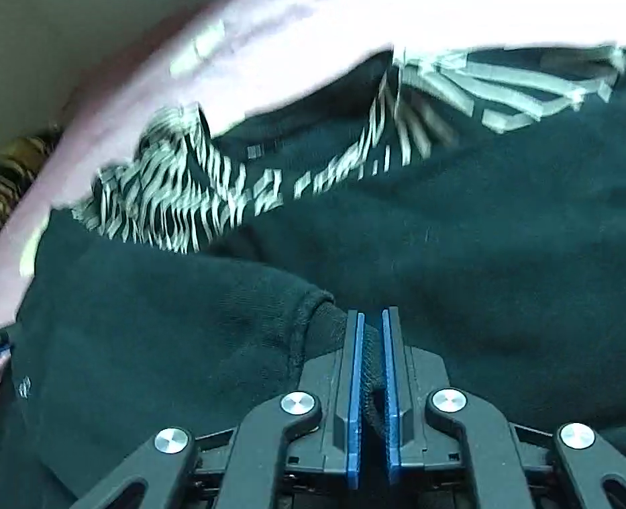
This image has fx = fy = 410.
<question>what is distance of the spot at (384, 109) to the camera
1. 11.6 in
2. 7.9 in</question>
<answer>2.</answer>
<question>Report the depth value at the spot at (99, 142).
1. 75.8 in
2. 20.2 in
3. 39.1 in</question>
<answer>2.</answer>
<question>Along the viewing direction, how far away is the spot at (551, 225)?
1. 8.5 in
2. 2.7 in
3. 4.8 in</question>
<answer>3.</answer>
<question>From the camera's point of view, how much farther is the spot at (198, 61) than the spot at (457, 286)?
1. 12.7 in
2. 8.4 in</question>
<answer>1.</answer>
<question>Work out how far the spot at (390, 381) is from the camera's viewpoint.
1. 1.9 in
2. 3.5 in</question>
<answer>2.</answer>
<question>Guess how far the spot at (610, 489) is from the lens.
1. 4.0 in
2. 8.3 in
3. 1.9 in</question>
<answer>3.</answer>
